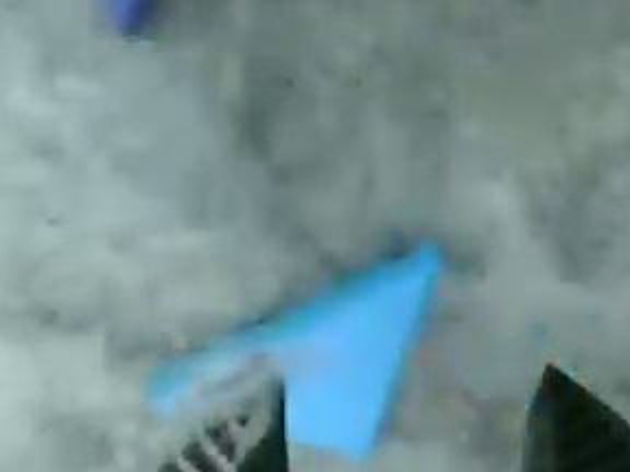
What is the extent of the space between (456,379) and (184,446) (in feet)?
0.17

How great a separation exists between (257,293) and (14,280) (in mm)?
35

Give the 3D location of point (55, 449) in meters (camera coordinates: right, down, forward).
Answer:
(-0.040, 0.033, 0.154)

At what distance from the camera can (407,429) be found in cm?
15.0

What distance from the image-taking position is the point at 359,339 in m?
0.14

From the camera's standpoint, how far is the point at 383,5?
13.0 centimetres

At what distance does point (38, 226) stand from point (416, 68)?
5.7cm

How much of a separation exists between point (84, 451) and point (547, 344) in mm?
73

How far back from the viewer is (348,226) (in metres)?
0.14

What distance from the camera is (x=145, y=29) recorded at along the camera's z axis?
5.21 inches

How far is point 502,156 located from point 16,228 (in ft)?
0.23

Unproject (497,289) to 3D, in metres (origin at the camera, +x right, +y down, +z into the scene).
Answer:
(0.027, 0.008, 0.142)

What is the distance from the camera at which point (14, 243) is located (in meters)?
0.14

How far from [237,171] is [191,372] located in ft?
0.10

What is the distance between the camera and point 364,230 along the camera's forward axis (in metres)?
0.14

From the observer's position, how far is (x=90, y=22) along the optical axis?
0.435ft

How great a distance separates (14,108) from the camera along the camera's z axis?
0.14m

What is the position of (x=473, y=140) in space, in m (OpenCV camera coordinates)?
(0.022, -0.013, 0.135)
